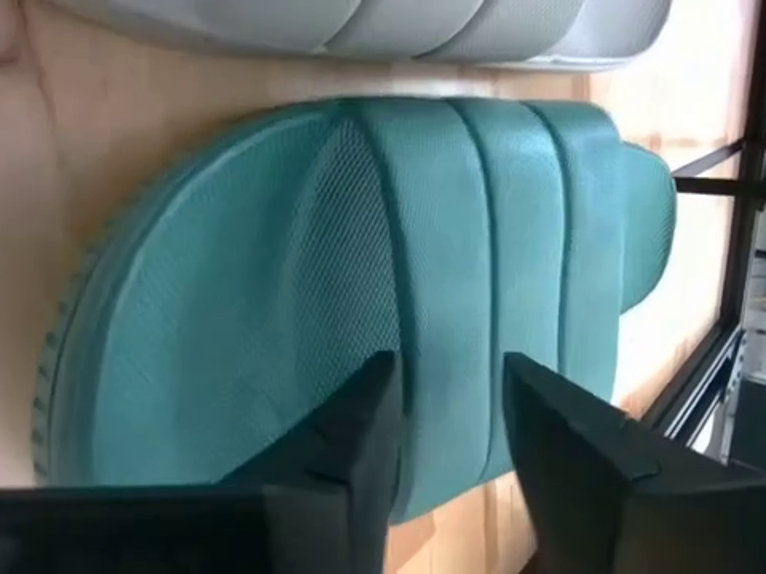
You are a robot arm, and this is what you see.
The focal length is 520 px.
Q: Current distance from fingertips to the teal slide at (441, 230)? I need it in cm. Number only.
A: 3
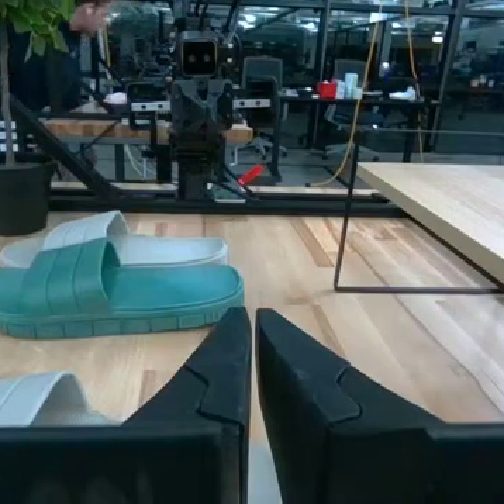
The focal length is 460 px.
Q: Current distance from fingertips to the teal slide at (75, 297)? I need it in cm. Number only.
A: 33
